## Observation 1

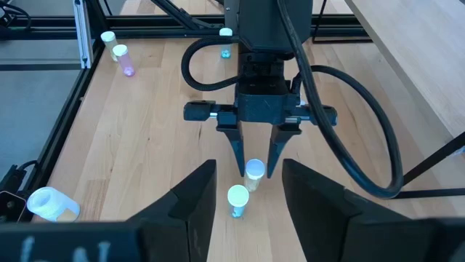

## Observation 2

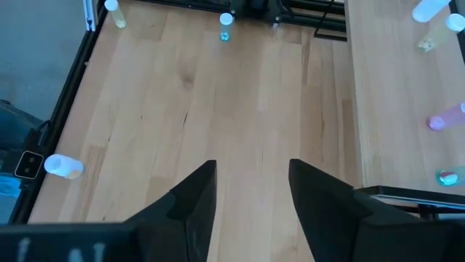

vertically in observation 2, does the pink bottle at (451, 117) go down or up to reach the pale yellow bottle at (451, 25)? Up
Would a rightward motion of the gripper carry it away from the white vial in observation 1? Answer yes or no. Yes
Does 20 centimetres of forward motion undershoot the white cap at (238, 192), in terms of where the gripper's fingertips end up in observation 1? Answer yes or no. No
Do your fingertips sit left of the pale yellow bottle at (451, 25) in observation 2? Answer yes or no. Yes
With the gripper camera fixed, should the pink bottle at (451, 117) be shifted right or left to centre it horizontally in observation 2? Left
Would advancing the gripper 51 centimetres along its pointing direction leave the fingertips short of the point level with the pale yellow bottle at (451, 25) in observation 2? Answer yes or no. No
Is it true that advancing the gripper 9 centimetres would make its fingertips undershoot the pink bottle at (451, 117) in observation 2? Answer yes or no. Yes
